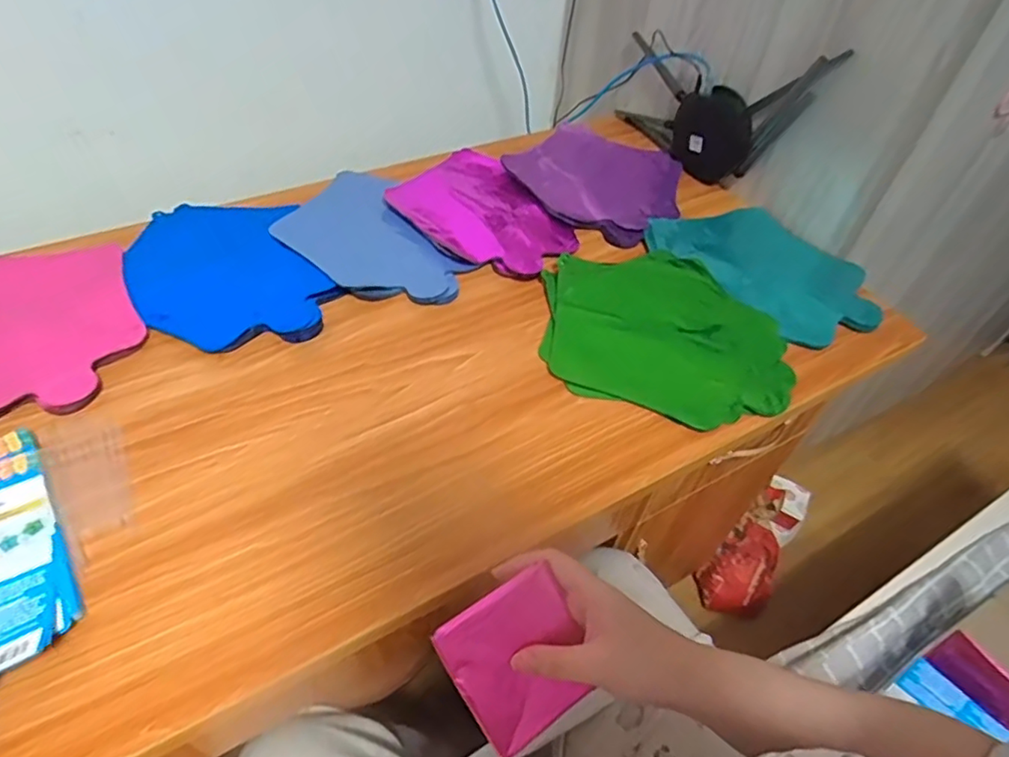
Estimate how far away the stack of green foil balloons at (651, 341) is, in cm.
61.0
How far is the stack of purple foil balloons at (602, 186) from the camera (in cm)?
79.2
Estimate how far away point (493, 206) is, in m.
0.71
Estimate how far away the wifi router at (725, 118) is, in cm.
76.9
